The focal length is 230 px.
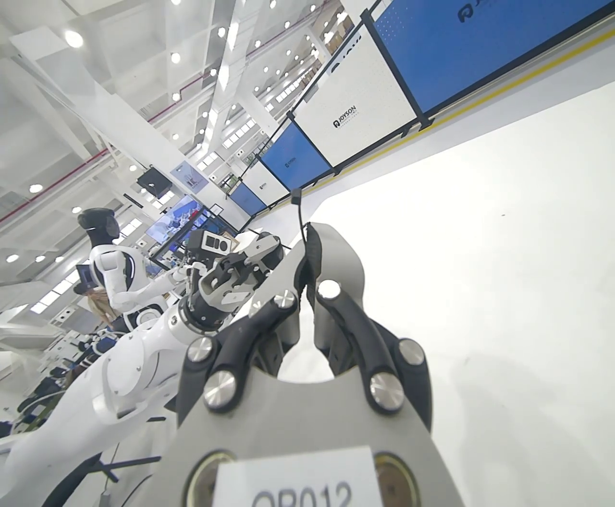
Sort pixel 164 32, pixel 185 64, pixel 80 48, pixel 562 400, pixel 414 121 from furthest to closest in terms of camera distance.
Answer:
pixel 185 64, pixel 164 32, pixel 80 48, pixel 414 121, pixel 562 400

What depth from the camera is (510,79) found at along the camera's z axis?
1.637 meters

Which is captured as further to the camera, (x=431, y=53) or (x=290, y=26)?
(x=290, y=26)

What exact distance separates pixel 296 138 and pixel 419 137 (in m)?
1.729

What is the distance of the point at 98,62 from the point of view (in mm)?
4236

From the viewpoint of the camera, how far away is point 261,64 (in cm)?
607.5

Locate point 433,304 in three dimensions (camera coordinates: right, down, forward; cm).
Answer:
(14.0, 7.0, 24.6)

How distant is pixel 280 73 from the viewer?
626.4cm

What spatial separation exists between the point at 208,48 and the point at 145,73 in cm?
167.8

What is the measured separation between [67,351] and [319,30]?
1035.4cm

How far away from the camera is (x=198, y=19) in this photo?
4884 millimetres

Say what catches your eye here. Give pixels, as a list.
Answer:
- black zip tie (301,214)

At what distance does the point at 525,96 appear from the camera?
1.401 meters

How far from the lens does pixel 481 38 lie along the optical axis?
5.162ft

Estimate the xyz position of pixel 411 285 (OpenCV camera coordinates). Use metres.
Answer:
(0.133, 0.056, 0.284)

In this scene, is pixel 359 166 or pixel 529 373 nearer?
pixel 529 373

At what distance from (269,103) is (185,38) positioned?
7.551 ft

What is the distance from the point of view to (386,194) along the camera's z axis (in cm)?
49.4
